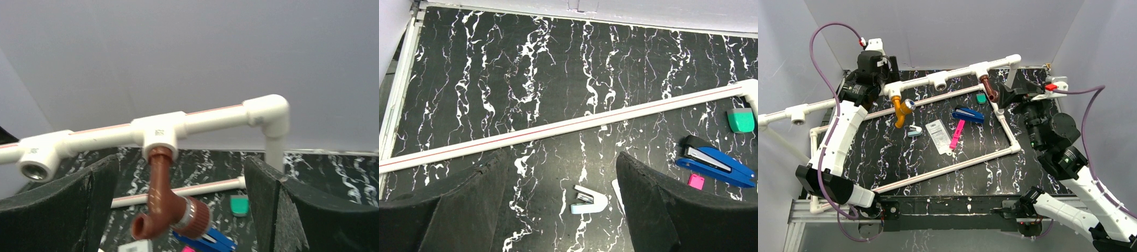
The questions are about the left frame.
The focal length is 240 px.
Q: Which side would I find the brown faucet at pixel (166, 204) on relative to my fingers, left or right?
A: left
Q: How big is the sideways gap from the hand to the tee at pixel (159, 133), and which way? (in millimeters) Roughly is fine.
A: left: 28 millimeters
Q: How far must you still advance to be level with the tee at pixel (159, 133)? (in millimeters) Roughly is fine.
A: ~84 millimeters
